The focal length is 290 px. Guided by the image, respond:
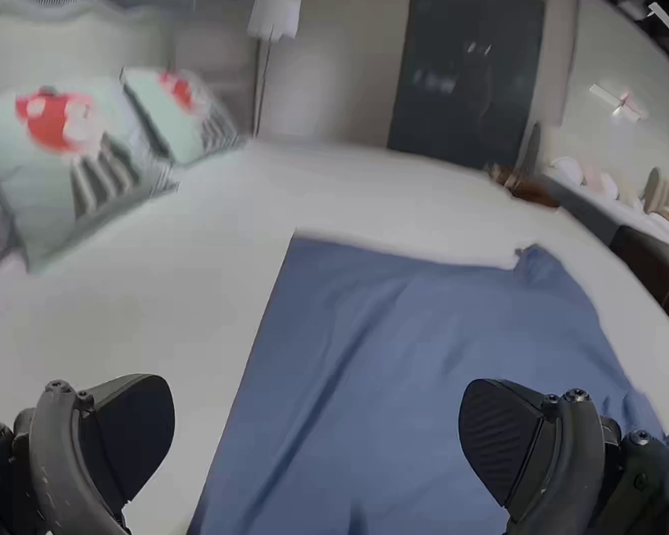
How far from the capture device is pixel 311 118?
253.1cm

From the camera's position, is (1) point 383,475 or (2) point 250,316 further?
(2) point 250,316

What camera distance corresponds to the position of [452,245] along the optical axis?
55.2cm

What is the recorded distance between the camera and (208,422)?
0.733 feet

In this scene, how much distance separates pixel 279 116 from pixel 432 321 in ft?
9.001

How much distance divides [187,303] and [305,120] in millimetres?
2657

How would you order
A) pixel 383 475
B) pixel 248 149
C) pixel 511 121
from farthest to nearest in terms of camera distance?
pixel 511 121 > pixel 248 149 > pixel 383 475

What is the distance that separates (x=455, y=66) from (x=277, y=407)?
302.7 centimetres

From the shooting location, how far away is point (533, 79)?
2.044m

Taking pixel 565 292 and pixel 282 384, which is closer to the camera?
pixel 282 384

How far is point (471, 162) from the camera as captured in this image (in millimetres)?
2663

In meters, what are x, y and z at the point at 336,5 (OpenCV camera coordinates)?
(0.051, -2.397, 1.888)

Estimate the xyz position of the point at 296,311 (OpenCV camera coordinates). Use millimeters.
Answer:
(-47, 55, 352)

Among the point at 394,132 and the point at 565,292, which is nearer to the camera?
the point at 565,292

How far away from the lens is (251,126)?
2373 millimetres

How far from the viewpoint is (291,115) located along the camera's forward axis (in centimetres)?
251.5

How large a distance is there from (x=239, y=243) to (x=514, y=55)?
3195mm

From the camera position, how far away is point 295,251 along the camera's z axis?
46.2cm

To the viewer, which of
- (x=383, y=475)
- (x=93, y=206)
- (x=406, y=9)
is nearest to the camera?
(x=383, y=475)

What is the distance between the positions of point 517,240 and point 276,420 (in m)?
0.677

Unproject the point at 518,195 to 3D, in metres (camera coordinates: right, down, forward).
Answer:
(0.721, -0.265, 0.947)

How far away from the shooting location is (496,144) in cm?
251.8

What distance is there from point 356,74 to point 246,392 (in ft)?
9.183
